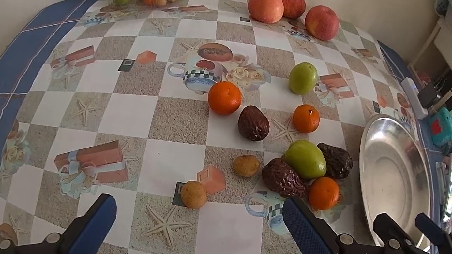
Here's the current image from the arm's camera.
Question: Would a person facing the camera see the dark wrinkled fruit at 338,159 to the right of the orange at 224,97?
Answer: No.

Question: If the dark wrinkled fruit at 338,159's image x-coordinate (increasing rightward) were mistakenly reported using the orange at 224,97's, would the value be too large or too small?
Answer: Too small.

